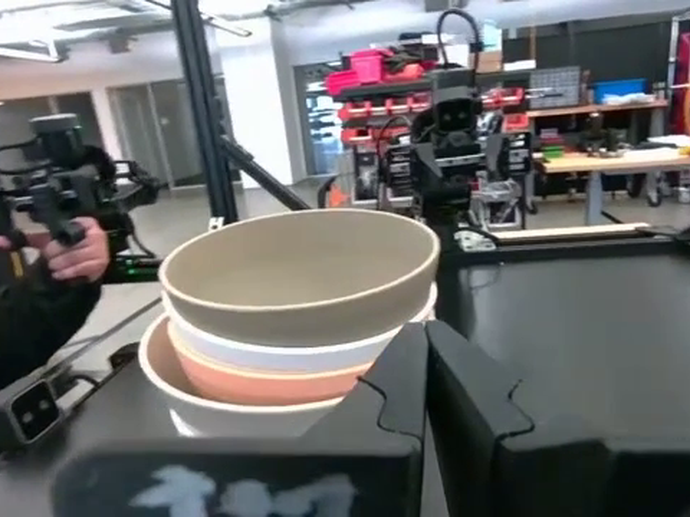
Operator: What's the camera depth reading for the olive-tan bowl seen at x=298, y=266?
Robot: It's 32.2 cm away.
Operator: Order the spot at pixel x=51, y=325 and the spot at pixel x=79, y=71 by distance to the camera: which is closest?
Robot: The spot at pixel x=51, y=325, it seems.
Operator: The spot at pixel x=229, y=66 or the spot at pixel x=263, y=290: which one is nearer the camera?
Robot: It's the spot at pixel x=263, y=290.
